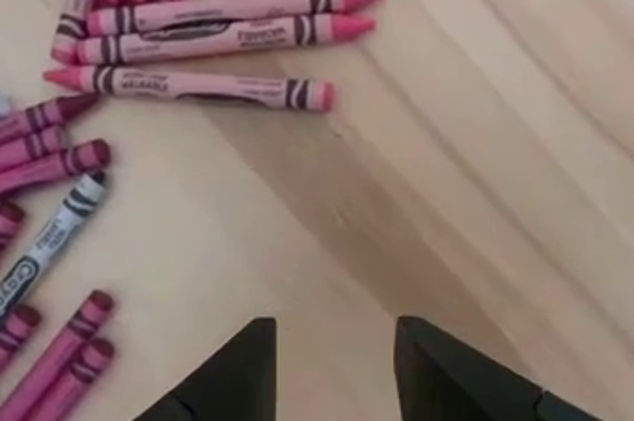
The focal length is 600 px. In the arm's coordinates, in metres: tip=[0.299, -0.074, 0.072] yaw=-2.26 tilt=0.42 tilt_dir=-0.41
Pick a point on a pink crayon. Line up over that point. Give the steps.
Pink crayon: pixel (92, 315)
Spot straight below the gripper: (352, 306)
Offset right in the image ≈ -0.080 m
Offset up in the image ≈ -0.004 m
Image right, in the arm's axes = (cos(yaw), sin(yaw)) = (cos(-2.26), sin(-2.26)) = (-0.636, -0.772)
Image up, in the arm's axes = (-sin(yaw), cos(yaw)) = (0.772, -0.636)
Move = offset right × image right + offset up × image up = -0.080 × (-0.636, -0.772) + (-0.004) × (0.772, -0.636) = (0.048, 0.064) m
Goal = tip + move = (0.299, -0.074) + (0.048, 0.064) = (0.347, -0.010) m
Distance to move = √(0.048² + 0.064²) = 0.080 m
Already lined up (within 0.02 m)? 0.080 ≥ 0.02, so no
